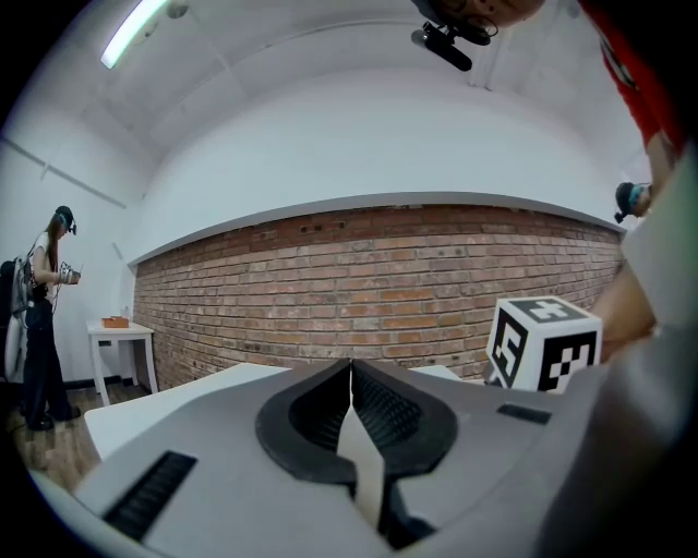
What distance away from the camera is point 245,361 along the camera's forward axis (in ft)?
2.403

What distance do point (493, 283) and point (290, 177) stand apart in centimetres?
108.4

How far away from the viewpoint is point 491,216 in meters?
0.665

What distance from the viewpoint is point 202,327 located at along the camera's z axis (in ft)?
2.648

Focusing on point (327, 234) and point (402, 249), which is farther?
point (327, 234)

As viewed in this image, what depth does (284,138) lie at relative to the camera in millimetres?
763

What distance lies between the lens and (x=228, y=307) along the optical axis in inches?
31.20

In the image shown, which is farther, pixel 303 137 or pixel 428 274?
pixel 303 137

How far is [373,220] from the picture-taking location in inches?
29.33

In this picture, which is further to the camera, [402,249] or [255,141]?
[255,141]

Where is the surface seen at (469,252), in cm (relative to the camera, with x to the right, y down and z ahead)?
(55.9, -12.3, 65.7)

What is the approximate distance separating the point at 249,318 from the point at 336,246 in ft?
1.900

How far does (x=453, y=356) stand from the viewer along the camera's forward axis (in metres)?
0.596

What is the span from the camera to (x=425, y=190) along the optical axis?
593 mm

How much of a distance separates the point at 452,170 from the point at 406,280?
552 mm

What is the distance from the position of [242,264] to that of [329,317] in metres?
0.576

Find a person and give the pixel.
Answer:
[43,316]

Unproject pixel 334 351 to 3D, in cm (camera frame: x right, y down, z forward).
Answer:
(-6.3, 31.6, 67.8)
